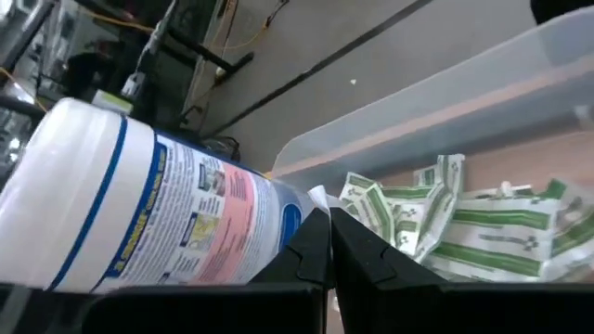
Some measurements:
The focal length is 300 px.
> Which is the closer of the two, the spot at pixel (451, 118) or the spot at pixel (112, 178)?
The spot at pixel (112, 178).
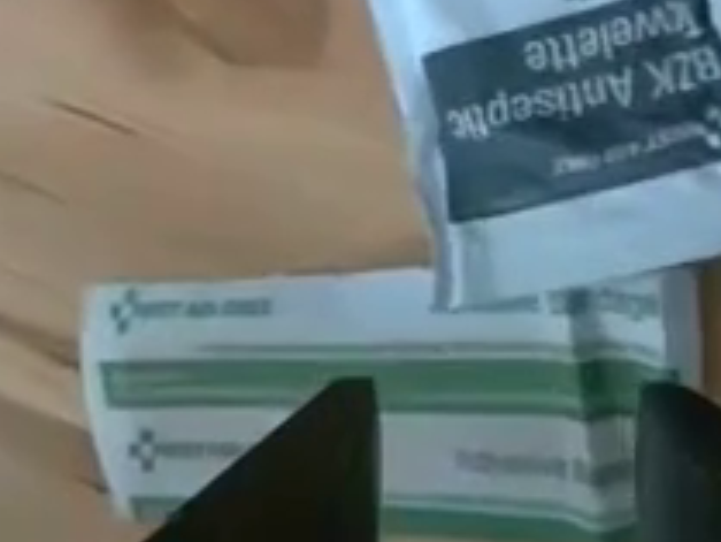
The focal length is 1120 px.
> Which is the closer of the two, the green-and-white strip at (481, 429) or the spot at pixel (236, 512)?
The spot at pixel (236, 512).
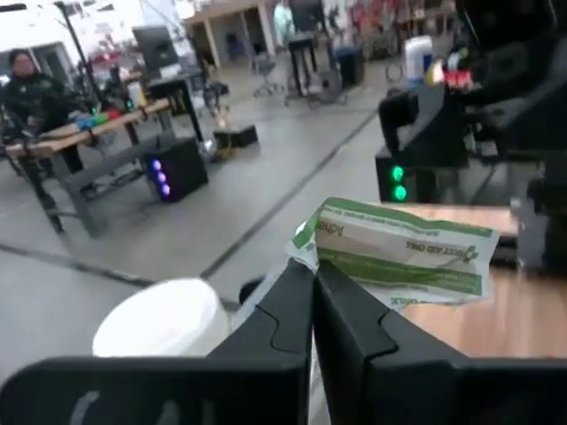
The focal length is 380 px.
> Which is the closer of the two, the spot at pixel (10, 156) or the spot at pixel (331, 93)?
The spot at pixel (10, 156).
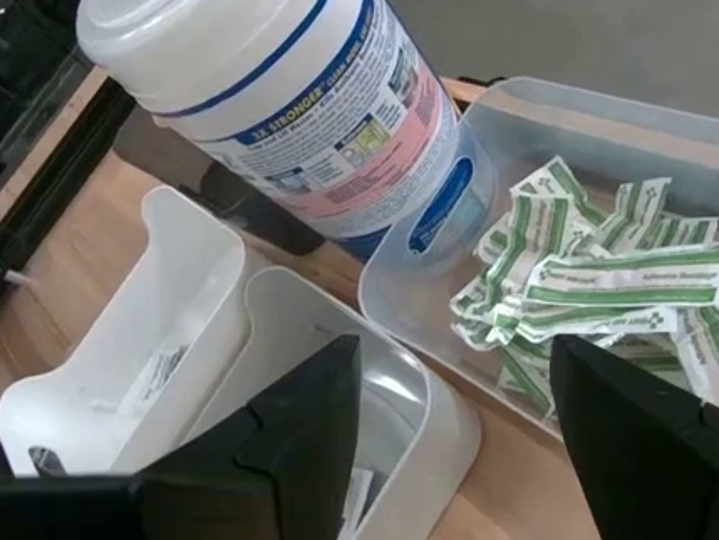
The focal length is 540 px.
> Which is the closer of the two, the spot at pixel (704, 133) or the spot at pixel (622, 17)?
The spot at pixel (704, 133).
